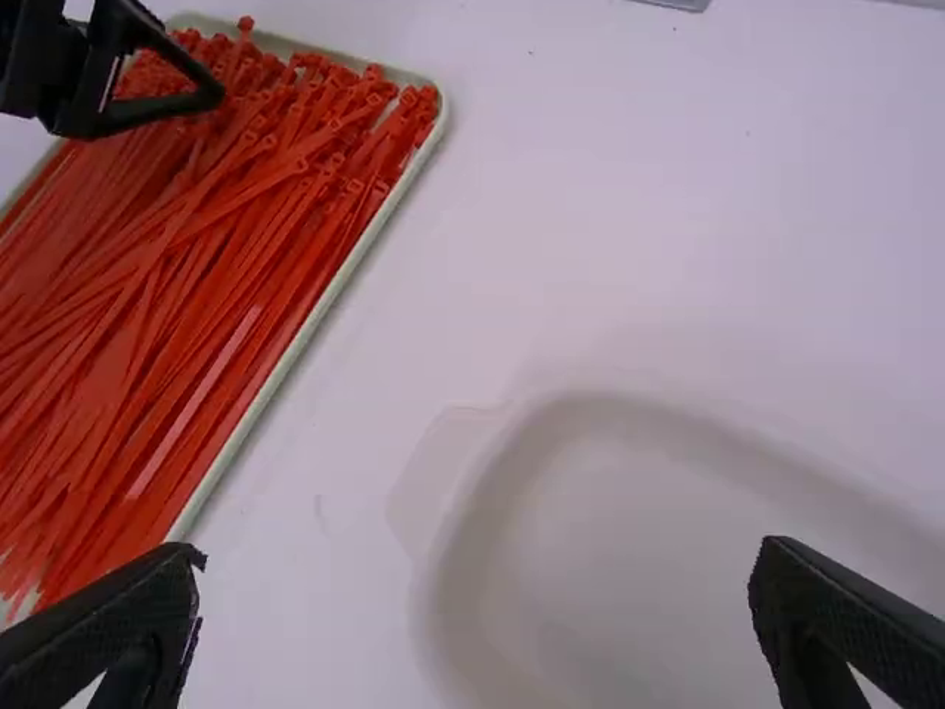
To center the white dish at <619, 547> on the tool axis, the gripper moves 0.059m to the right and 0.101m down.
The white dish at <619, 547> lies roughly 0.162m from the fingertips.
